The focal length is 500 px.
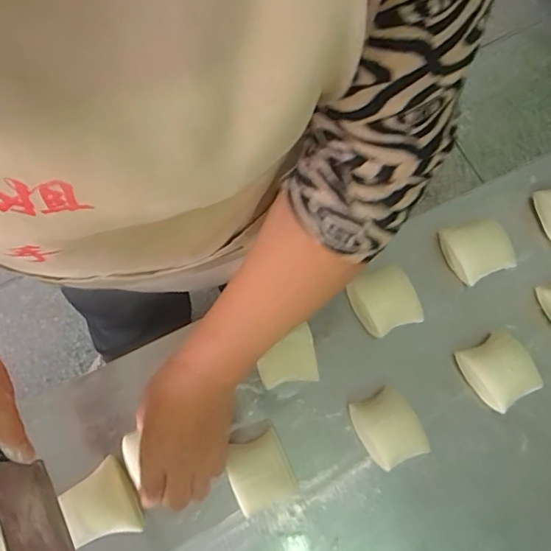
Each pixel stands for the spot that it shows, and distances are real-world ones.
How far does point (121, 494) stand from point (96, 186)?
1.291 feet

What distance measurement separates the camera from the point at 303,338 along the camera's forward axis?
51.3 cm

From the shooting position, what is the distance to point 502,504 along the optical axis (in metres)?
0.513

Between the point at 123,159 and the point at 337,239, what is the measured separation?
7.10 inches

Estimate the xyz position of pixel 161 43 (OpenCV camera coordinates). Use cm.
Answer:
(-3.5, -7.2, 15.7)

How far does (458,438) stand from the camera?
20.84 inches

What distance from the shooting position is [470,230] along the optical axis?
54.9 cm

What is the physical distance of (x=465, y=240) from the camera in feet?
1.788

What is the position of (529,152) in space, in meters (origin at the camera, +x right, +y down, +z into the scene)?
(0.705, -0.343, 1.401)

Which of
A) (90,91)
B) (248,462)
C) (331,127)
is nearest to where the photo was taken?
(90,91)

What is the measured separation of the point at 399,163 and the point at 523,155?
4.290 ft

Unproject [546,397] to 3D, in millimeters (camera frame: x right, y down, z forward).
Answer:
(287, 129, 536)

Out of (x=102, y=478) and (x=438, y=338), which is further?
(x=438, y=338)

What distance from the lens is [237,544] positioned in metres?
0.501

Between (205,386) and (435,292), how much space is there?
288 millimetres

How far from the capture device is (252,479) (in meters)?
0.485

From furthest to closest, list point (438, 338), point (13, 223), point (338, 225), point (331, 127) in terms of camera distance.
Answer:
point (438, 338)
point (338, 225)
point (331, 127)
point (13, 223)

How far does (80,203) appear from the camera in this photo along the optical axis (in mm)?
204

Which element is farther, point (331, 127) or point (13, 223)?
point (331, 127)

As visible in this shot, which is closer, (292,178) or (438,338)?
(292,178)

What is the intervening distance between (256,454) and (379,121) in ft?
1.144

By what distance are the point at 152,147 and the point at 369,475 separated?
440mm

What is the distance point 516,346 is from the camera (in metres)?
0.512
